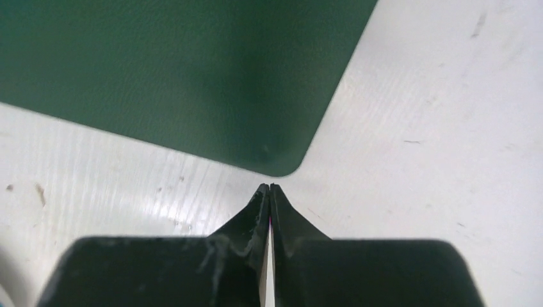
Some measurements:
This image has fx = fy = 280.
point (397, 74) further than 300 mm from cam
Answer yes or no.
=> no
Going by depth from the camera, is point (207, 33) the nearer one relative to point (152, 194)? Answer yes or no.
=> yes
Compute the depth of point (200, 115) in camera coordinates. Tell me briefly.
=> Close to 152 mm.
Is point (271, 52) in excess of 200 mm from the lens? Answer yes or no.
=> no
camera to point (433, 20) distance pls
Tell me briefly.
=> 140 mm.
